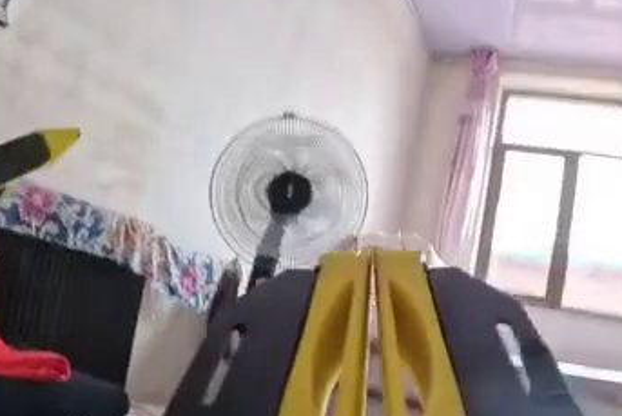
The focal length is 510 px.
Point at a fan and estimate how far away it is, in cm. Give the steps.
Pixel: (289, 188)
Edge pixels: (220, 228), (355, 154)
Apparent span = √((355 − 220)² + (228 − 154)²) = 154 px
True span ≈ 67.6 cm
Depth = focal length × true span ÷ apparent span = 510 × 67.6 ÷ 154 = 223.9 cm
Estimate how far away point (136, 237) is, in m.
2.053
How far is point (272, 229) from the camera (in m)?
2.198
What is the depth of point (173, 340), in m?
2.508
